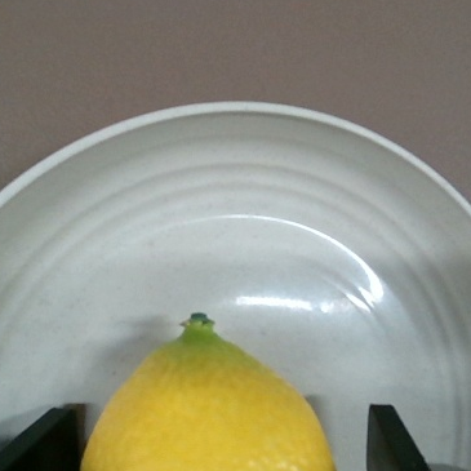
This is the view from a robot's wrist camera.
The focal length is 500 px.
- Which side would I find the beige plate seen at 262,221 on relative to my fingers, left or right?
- Right.
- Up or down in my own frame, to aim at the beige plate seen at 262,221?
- Up.
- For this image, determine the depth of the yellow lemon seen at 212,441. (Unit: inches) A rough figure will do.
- 4 inches.
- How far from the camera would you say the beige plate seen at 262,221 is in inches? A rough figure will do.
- 6 inches.
